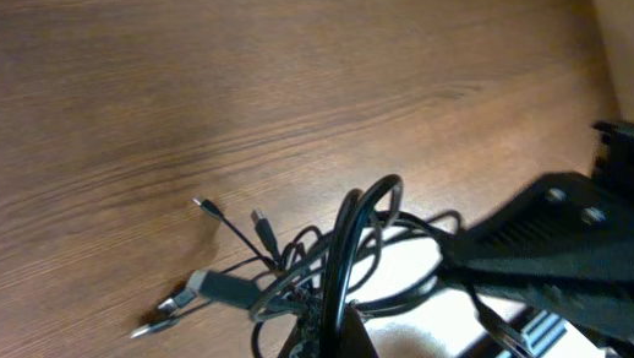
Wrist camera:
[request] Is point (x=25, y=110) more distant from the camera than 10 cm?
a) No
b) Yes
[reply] b
